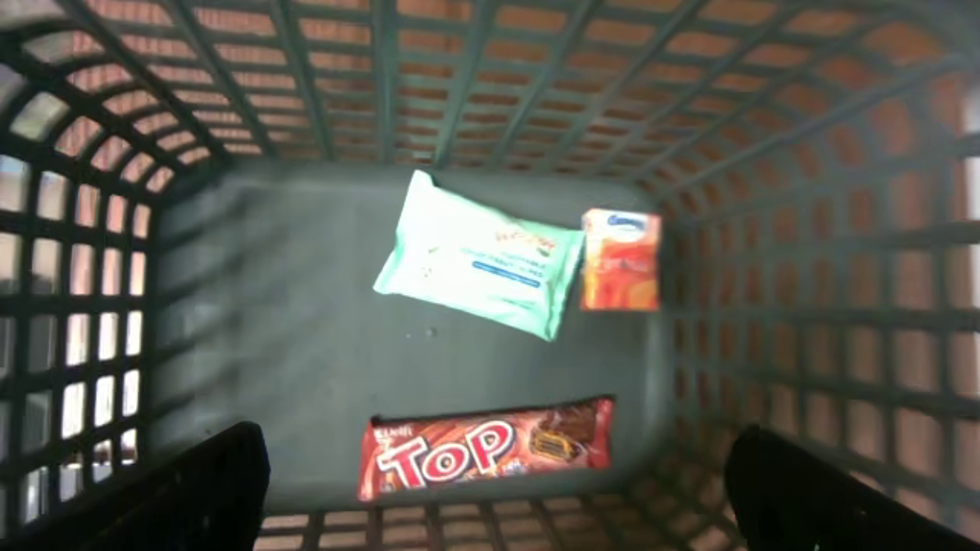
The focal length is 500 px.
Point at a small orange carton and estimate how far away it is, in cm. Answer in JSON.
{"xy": [620, 257], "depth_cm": 36.1}
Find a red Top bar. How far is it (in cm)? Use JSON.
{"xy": [490, 447], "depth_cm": 33.9}
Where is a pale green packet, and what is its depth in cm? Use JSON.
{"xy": [484, 273], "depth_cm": 34.3}
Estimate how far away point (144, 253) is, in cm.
30.0
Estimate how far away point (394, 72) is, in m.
0.221
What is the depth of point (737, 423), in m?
0.311
